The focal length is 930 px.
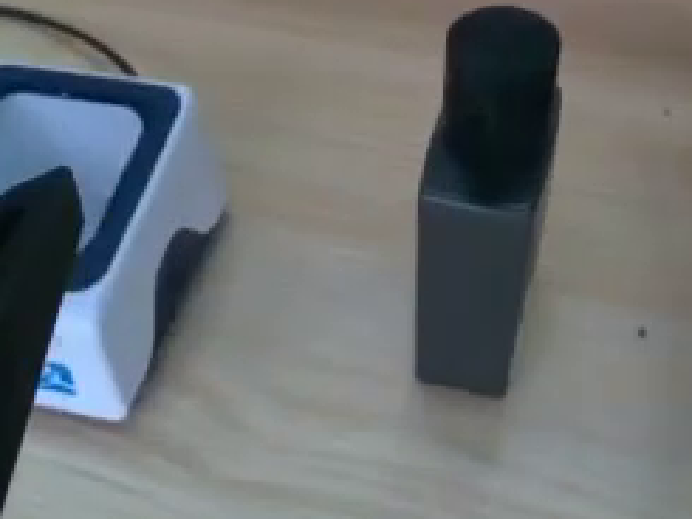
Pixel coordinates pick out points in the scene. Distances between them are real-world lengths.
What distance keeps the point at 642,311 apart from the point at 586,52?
0.16 meters

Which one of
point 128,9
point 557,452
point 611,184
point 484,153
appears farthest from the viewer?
point 128,9

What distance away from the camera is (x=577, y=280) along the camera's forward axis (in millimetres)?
363

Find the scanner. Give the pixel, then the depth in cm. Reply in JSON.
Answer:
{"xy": [40, 235], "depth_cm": 11.2}

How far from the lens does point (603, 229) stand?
0.38 metres

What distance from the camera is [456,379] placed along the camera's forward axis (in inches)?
12.83

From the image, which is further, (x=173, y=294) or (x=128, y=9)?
(x=128, y=9)

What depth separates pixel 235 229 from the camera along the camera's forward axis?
38.7cm

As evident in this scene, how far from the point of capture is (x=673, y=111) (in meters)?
0.42

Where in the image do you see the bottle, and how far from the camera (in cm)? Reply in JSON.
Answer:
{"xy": [481, 221], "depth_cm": 25.6}

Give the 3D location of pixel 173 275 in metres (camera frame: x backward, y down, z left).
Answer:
(-0.342, 0.005, 0.063)

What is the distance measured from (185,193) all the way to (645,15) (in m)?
0.27

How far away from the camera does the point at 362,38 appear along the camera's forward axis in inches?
18.38

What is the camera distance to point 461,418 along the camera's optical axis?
1.068 ft

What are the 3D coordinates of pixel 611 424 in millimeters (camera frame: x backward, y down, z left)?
(-322, 57, -93)

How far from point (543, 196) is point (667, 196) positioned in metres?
0.15

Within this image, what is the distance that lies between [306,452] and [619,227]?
6.33 inches

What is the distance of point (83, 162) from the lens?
1.078 ft

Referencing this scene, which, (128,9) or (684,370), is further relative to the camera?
(128,9)
